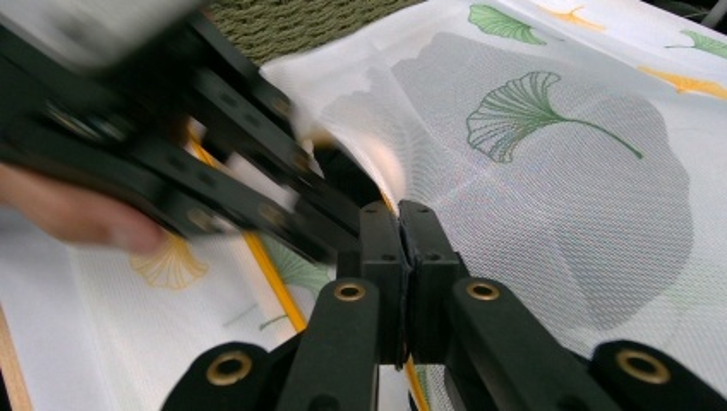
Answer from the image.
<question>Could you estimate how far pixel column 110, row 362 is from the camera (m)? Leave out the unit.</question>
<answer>0.17</answer>
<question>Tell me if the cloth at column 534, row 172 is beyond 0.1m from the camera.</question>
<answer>Yes.</answer>
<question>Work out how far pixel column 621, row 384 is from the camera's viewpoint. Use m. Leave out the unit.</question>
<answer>0.05</answer>
